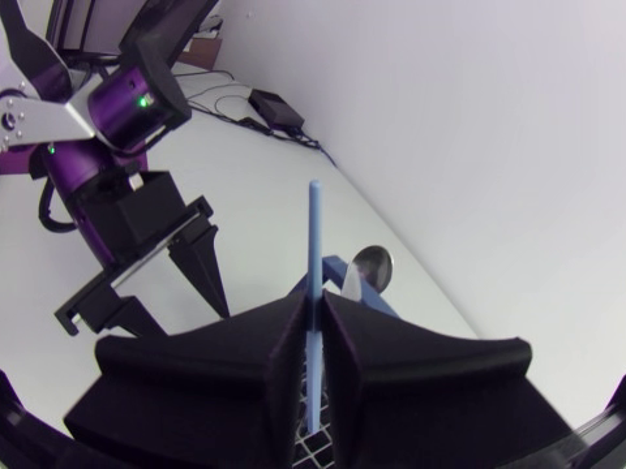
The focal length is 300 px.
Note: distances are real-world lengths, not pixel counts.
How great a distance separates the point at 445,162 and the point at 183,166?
58.2 cm

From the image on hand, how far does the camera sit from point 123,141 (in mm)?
160

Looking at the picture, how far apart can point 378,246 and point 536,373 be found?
0.551 metres

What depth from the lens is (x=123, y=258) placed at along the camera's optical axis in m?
0.168

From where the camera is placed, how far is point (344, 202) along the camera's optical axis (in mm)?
749

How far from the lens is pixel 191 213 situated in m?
0.231

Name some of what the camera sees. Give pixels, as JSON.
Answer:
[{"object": "thin blue utensil handle", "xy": [316, 223]}]

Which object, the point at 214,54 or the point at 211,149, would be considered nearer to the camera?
the point at 211,149

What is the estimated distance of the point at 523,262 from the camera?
1.629 feet

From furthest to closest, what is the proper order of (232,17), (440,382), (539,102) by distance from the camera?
1. (232,17)
2. (539,102)
3. (440,382)

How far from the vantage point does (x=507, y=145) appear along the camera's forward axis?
1.648 feet

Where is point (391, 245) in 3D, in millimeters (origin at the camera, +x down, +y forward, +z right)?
(27, 688, 187)

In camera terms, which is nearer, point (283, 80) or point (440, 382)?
point (440, 382)

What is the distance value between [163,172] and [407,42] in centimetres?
77.1

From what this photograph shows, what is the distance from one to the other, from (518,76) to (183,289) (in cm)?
73.9

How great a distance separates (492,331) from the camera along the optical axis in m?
0.551

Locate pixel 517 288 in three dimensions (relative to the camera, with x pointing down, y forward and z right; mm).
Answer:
(119, 508, 426)

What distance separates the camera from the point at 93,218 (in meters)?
0.152
